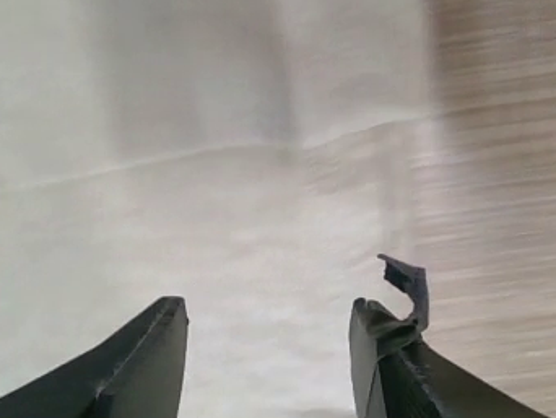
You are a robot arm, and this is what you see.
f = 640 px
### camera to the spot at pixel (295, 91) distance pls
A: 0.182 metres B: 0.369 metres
A

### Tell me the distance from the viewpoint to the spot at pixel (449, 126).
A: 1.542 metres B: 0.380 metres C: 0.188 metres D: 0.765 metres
C

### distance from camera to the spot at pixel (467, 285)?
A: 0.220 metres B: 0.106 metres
A

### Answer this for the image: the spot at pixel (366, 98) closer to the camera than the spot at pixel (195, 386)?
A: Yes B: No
A

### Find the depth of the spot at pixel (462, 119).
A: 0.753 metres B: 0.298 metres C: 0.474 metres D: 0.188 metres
D

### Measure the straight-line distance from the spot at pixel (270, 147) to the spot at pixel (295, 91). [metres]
0.018 metres

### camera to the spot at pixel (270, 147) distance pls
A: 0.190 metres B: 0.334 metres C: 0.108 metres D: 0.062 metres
A

